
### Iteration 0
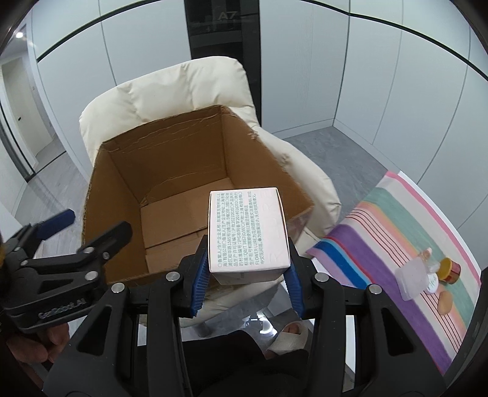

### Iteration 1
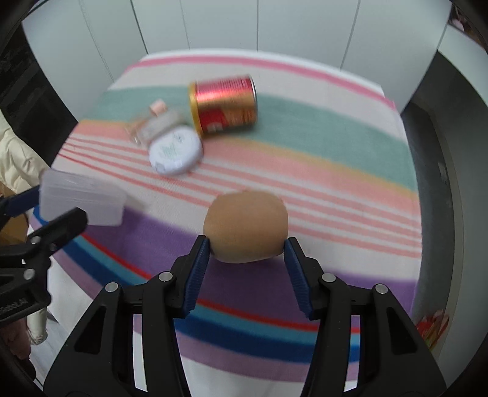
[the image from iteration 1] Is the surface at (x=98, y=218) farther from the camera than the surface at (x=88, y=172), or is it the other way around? the surface at (x=88, y=172)
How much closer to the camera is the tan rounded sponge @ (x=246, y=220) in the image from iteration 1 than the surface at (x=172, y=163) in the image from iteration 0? 30.2 cm
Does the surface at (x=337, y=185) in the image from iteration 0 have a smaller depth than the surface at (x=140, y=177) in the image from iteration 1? no
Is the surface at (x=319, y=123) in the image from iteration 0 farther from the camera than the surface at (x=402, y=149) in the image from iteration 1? yes
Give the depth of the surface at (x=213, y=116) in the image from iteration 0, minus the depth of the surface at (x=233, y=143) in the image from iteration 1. 18.2 cm
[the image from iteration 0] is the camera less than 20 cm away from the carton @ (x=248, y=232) yes
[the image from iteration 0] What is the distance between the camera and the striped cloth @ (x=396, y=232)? 33.2 cm
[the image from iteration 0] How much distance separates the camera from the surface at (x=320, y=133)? 141.0 cm
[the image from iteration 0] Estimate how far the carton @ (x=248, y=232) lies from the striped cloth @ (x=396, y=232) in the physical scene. 43.7 cm
